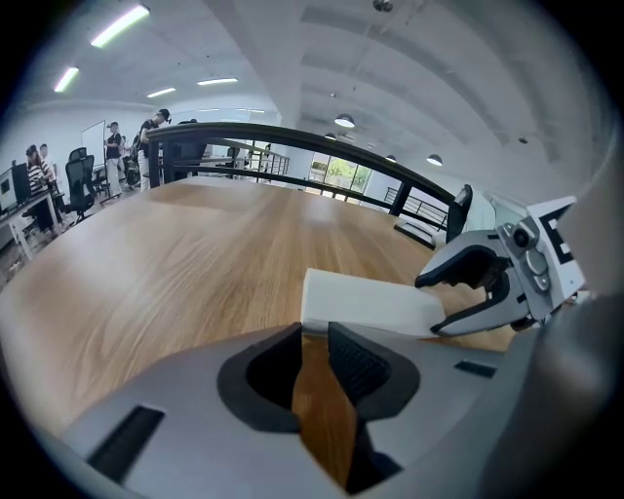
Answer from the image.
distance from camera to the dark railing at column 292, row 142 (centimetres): 60.2
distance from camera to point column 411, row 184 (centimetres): 69.3
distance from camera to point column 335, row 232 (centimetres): 31.7
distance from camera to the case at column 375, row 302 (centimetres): 12.3
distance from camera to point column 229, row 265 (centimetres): 16.1
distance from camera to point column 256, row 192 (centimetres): 46.9
